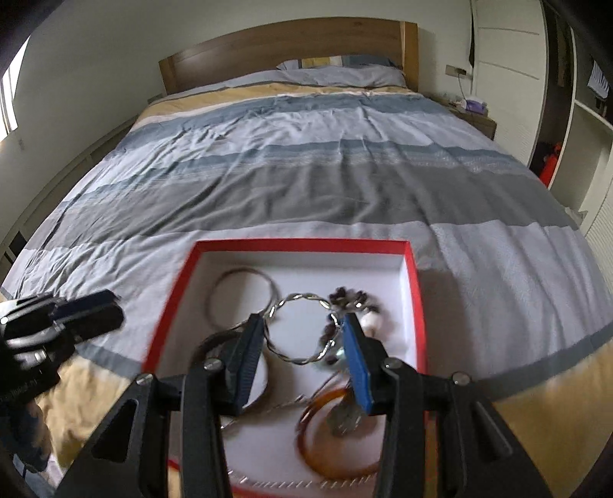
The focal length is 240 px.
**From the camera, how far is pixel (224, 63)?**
Roughly 45.1 inches from the viewpoint.

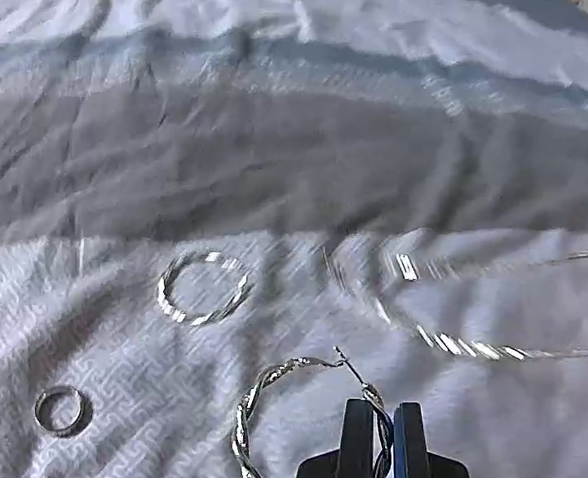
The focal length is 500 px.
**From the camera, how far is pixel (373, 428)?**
Roughly 4.1 inches from the viewpoint.

